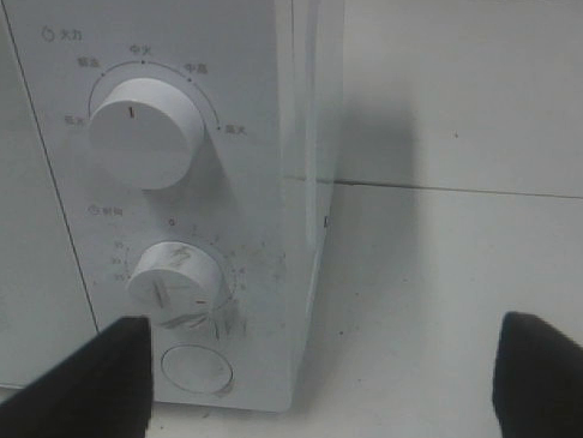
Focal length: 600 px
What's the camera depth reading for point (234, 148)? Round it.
approx. 22 cm

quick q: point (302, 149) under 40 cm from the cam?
yes

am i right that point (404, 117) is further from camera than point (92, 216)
yes

